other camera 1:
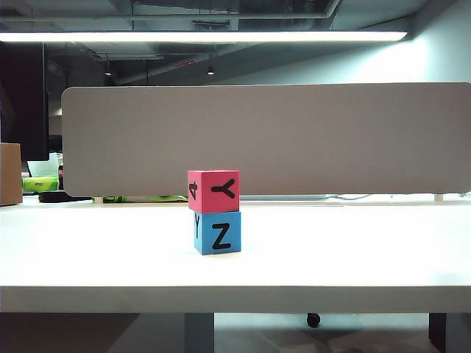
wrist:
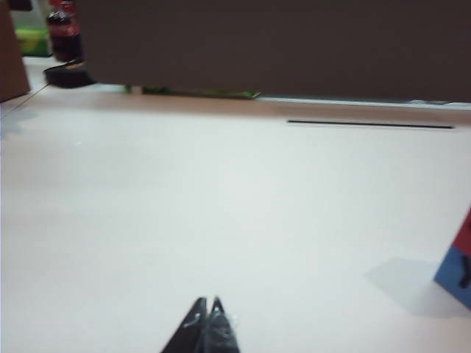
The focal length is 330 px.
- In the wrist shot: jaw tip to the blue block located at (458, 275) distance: 29.9 cm
